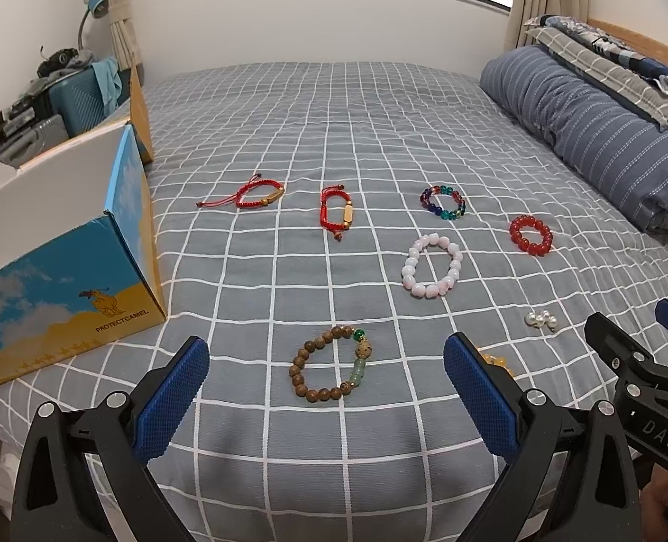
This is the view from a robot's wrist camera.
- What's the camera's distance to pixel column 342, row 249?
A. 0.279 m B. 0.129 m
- A
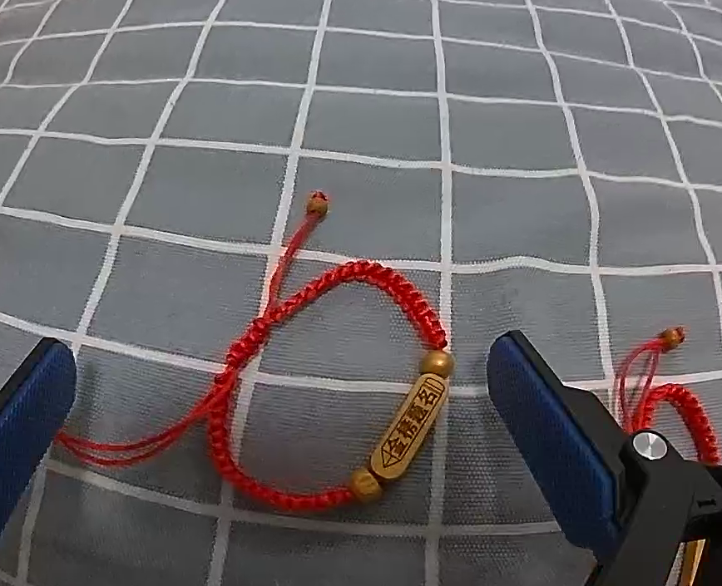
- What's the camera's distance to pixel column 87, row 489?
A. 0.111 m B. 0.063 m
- A
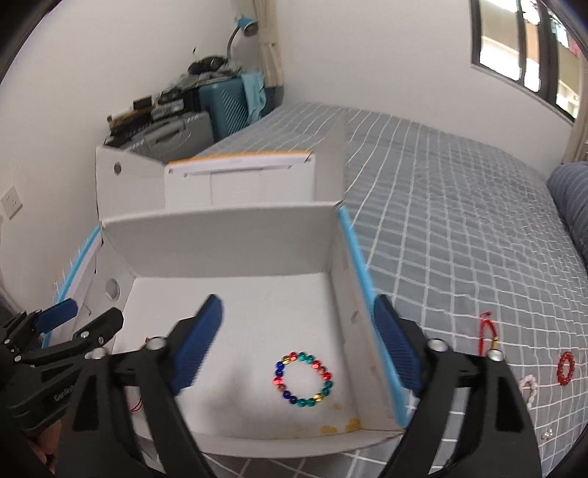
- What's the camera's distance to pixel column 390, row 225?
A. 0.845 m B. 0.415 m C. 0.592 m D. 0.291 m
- B
